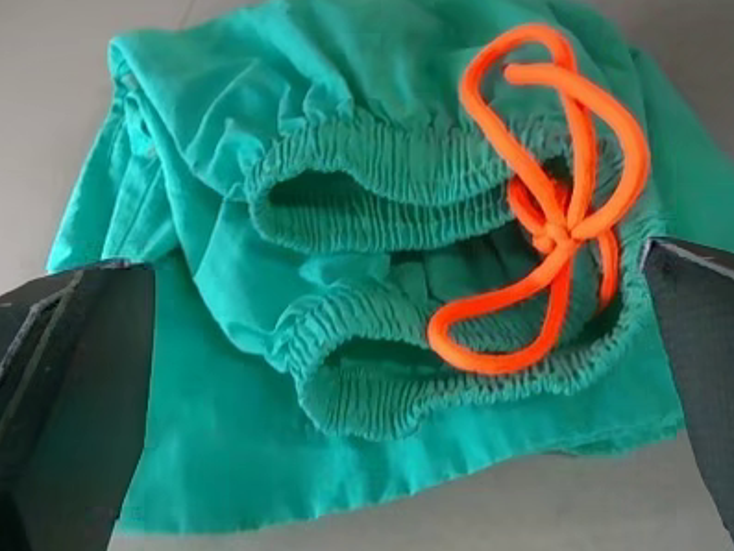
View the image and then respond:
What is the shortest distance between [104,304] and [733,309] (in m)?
0.068

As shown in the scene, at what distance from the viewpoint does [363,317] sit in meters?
0.187

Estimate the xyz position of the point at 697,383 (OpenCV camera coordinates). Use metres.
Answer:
(0.040, 0.013, 0.091)

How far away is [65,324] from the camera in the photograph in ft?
0.230

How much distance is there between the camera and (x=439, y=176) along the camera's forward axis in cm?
19.2

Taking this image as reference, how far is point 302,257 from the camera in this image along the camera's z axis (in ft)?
0.667

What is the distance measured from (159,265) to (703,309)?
179 mm

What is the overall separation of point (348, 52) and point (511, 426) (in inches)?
4.67

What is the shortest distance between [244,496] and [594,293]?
0.352ft

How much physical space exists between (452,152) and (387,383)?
0.063 m

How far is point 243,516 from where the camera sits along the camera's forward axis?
19.9cm

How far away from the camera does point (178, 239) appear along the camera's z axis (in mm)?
222

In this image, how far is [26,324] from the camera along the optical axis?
0.069 m

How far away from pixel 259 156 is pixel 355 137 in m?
0.027

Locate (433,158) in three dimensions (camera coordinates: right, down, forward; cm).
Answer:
(1.8, -3.1, 19.4)

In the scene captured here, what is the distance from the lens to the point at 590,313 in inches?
7.38

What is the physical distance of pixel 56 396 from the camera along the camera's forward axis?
6.4 cm

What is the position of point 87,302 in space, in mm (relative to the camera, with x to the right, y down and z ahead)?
(-29, 3, 73)
